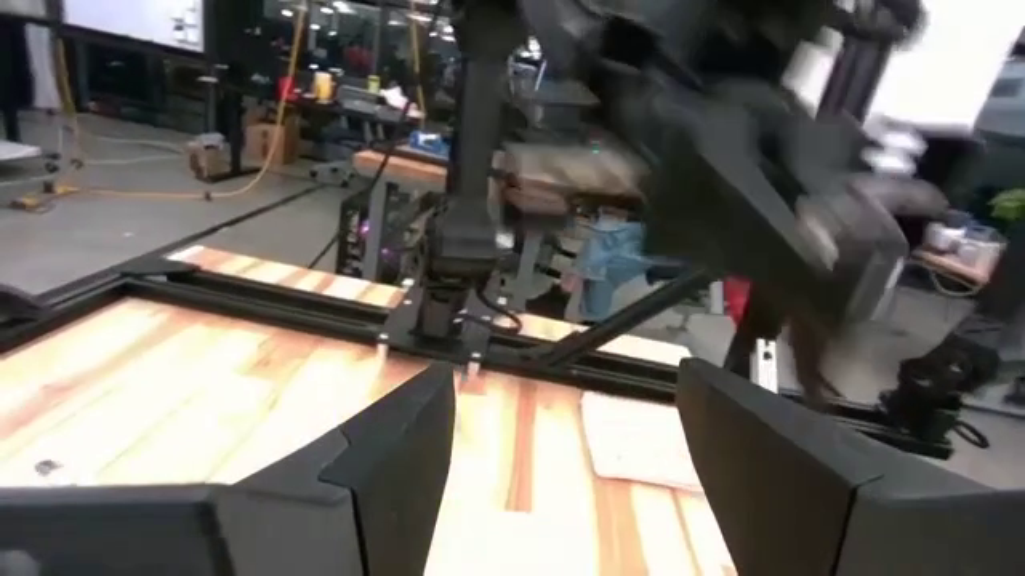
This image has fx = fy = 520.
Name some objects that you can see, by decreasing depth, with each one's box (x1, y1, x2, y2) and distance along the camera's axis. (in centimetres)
1. cardboard box: [245, 117, 299, 166], 451.7 cm
2. cardboard box: [187, 141, 229, 179], 409.8 cm
3. yellow cup: [314, 72, 333, 102], 405.1 cm
4. white cloth: [26, 24, 61, 110], 365.6 cm
5. white cloth: [581, 392, 701, 491], 52.6 cm

